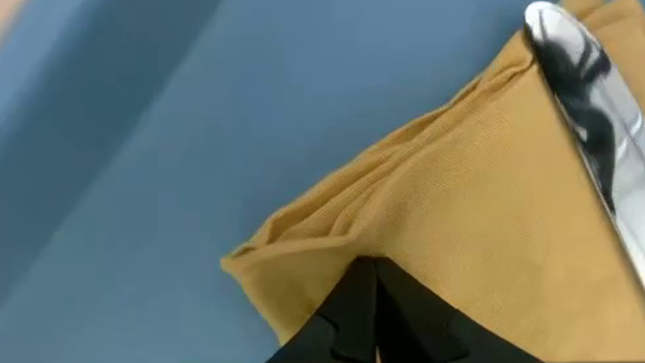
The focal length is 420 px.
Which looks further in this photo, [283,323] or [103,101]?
[283,323]

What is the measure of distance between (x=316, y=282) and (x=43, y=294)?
63 mm

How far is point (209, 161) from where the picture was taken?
0.305ft

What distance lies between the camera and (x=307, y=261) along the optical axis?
0.104 meters

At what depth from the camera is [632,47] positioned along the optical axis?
100 mm

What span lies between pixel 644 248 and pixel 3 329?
0.163 meters

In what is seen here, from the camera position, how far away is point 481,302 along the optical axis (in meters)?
0.111

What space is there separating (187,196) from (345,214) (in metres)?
0.037

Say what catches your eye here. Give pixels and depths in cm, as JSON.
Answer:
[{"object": "silver knife", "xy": [619, 167], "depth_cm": 10.7}]

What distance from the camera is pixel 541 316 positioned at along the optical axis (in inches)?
4.42

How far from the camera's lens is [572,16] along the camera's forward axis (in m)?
0.099

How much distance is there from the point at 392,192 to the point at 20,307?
9.1 cm

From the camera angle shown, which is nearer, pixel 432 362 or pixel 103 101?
pixel 432 362

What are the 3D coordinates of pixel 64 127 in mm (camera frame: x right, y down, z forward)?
(-52, -11, 85)

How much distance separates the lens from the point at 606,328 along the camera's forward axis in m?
0.115

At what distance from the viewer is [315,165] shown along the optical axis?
0.096m

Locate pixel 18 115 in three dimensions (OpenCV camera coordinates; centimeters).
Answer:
(-6.0, -1.3, 8.4)
